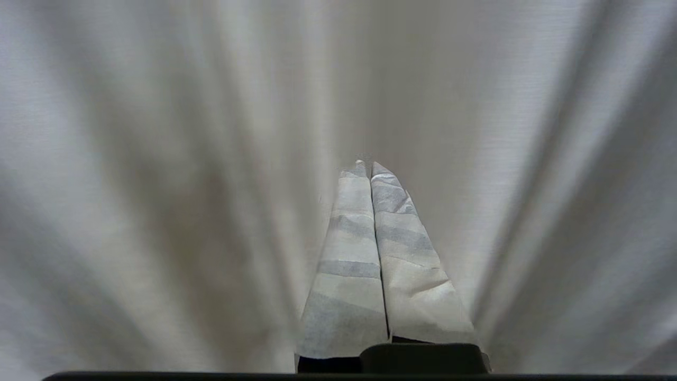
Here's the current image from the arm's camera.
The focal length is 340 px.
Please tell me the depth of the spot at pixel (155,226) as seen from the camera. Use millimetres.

294 millimetres.

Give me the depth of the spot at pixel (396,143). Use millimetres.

280 millimetres.

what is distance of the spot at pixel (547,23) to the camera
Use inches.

8.8 inches.

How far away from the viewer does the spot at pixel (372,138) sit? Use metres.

0.276 metres.

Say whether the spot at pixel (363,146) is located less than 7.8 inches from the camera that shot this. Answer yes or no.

No.

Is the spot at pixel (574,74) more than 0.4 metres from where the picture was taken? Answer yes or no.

No.

